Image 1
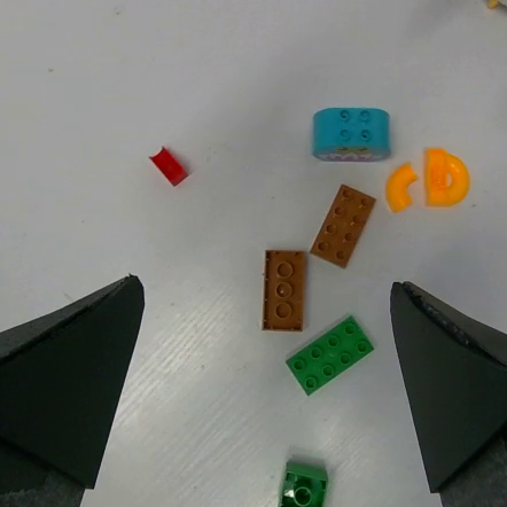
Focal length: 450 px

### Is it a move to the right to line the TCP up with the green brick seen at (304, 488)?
Yes

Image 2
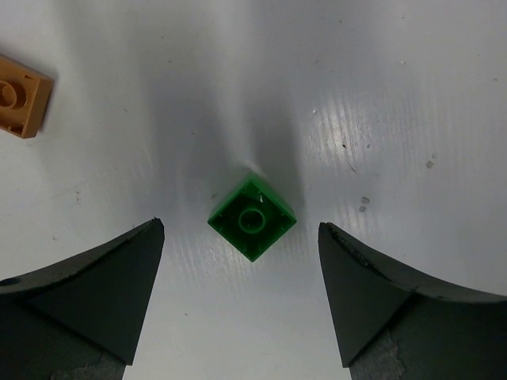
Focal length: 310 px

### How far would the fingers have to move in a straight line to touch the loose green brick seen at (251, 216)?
Distance is 0.013 m.

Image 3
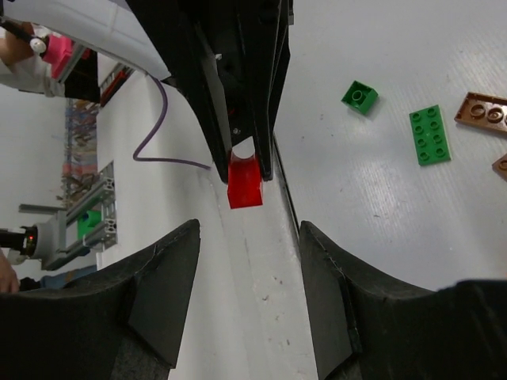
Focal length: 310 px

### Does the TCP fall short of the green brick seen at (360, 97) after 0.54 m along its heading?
No

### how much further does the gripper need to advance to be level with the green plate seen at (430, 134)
Close to 0.190 m.

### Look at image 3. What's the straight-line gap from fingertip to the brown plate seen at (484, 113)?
About 0.308 m straight-line.

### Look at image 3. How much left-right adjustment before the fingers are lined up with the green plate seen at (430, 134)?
0.196 m to the right, roughly.

